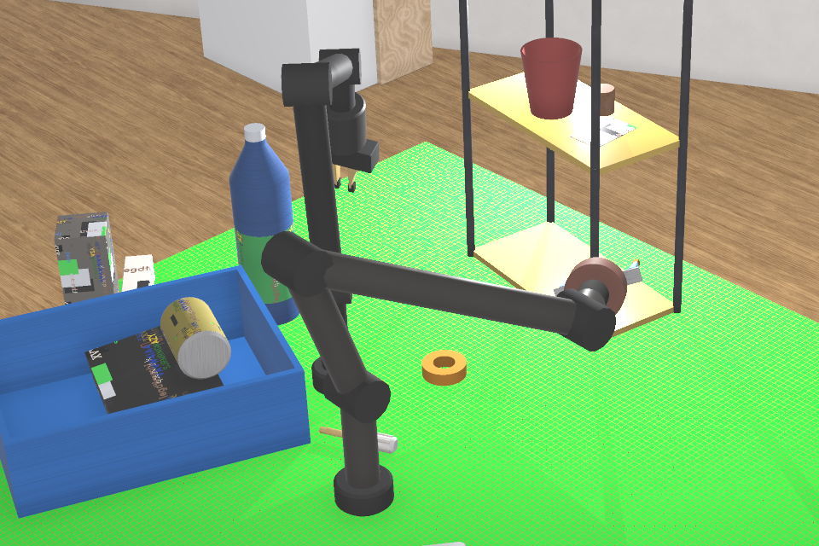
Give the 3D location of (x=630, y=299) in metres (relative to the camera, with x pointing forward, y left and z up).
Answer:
(2.727, -0.331, -0.040)

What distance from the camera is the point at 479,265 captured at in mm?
2852

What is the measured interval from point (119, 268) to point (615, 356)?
2211mm

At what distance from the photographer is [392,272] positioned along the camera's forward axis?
2144 millimetres

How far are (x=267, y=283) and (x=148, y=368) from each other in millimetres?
255

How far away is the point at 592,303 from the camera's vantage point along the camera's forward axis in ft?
7.339

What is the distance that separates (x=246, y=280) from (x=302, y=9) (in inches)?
104.41

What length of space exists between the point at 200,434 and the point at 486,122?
290.0 cm

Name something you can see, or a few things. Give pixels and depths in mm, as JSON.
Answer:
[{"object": "bottle", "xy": [261, 216], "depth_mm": 2630}, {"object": "card", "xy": [607, 131], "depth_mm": 2592}]

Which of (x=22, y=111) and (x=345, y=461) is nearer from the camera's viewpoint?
(x=345, y=461)

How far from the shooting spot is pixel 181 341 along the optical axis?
244.0cm

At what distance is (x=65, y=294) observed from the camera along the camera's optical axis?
2.651 m

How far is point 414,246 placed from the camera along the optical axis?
2914 millimetres

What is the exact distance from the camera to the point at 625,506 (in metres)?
2.323

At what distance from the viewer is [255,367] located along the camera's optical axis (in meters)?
2.630

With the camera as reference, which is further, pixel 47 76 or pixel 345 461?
pixel 47 76

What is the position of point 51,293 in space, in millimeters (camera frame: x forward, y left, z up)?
(4480, 884, -52)
